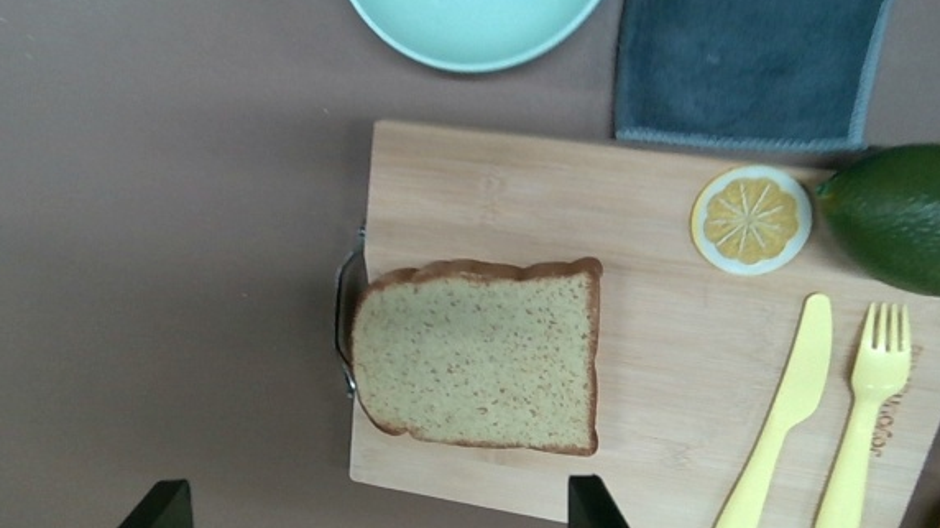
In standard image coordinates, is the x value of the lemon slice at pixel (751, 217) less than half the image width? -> no
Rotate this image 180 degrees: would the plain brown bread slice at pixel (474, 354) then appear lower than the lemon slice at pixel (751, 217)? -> no
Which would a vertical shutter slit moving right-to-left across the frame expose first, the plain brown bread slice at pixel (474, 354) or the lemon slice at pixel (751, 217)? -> the lemon slice
